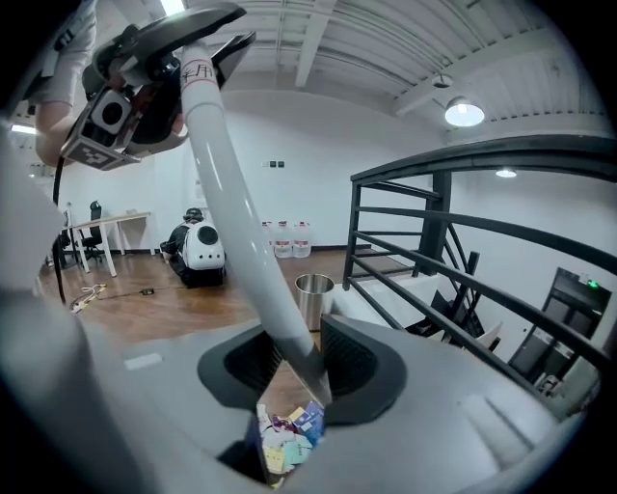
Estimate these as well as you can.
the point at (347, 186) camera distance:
224 centimetres
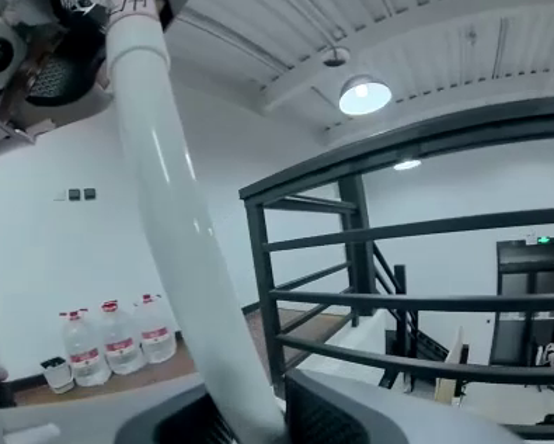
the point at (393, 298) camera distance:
46 centimetres
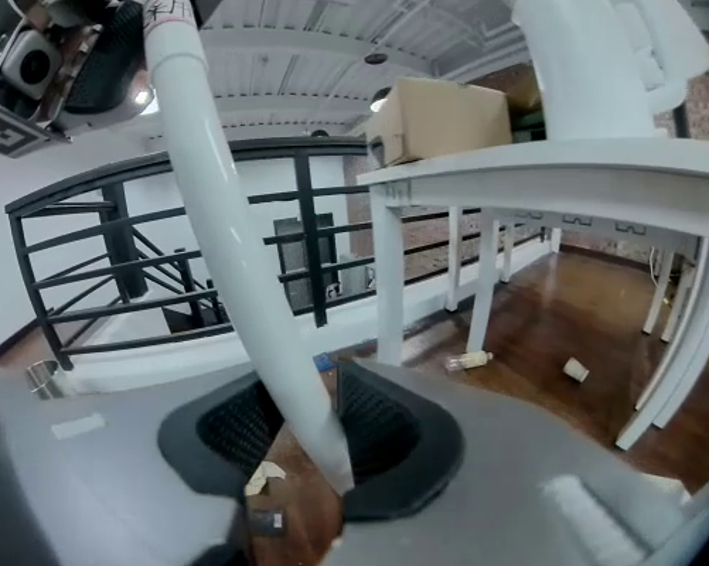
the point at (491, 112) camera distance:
28 centimetres
